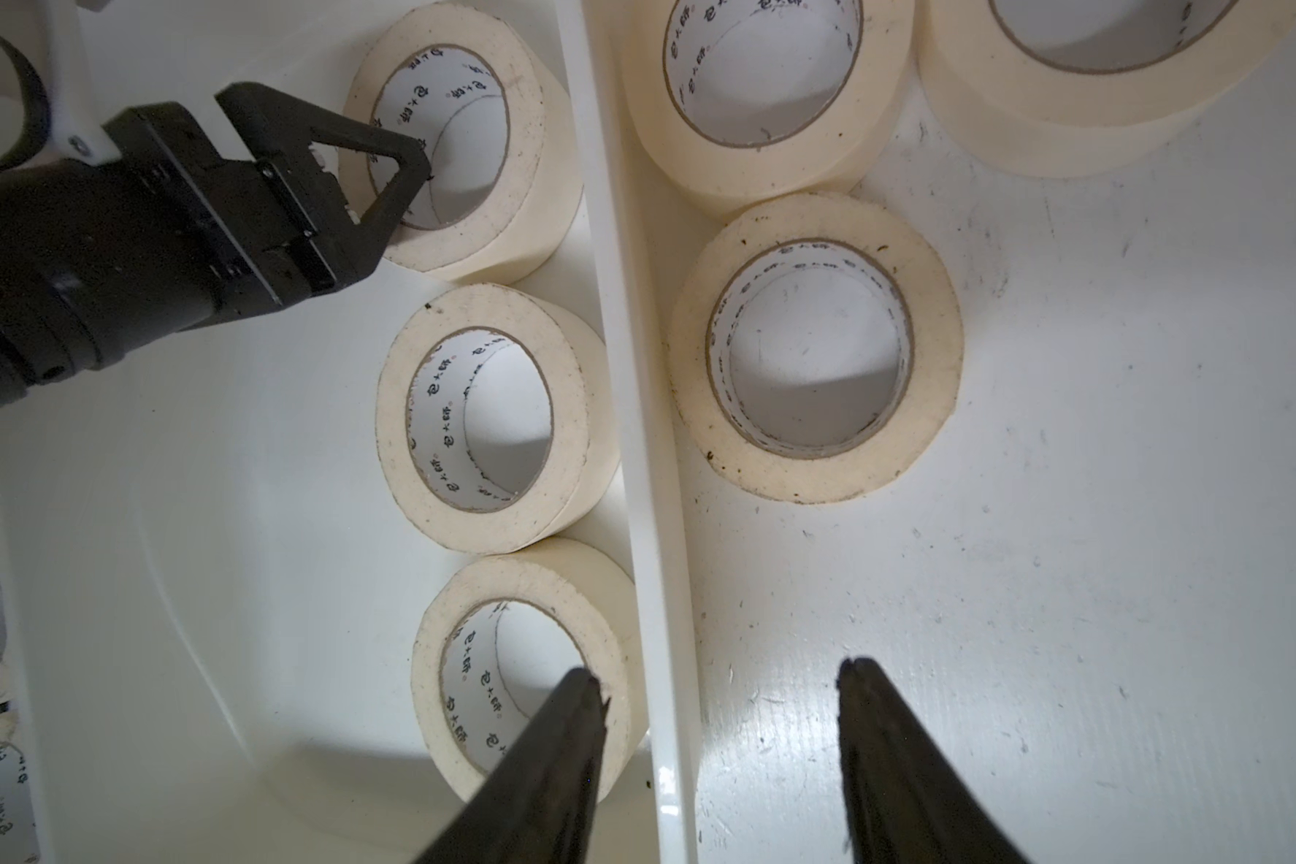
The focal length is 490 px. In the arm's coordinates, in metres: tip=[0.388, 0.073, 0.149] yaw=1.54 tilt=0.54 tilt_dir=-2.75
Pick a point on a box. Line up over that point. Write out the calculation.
Box: at (671, 646)
Where the gripper would land: (779, 544)
Gap right in the image ~ -0.025 m
Gap up in the image ~ -0.014 m
Image right, in the arm's axes = (cos(yaw), sin(yaw)) = (cos(1.54), sin(1.54)) = (0.031, 1.000)
Image up, in the arm's axes = (-sin(yaw), cos(yaw)) = (-1.000, 0.031)
Move = gap right * image right + gap up * image up = -0.025 * (0.031, 1.000) + (-0.014) * (-1.000, 0.031) = (0.013, -0.025) m
New position = tip + move = (0.388, 0.073) + (0.013, -0.025) = (0.401, 0.048) m
Length of the move = sqrt(0.013**2 + (-0.025)**2) = 0.028 m
Lined up already (within 0.02 m)? 0.028 >= 0.02, so no
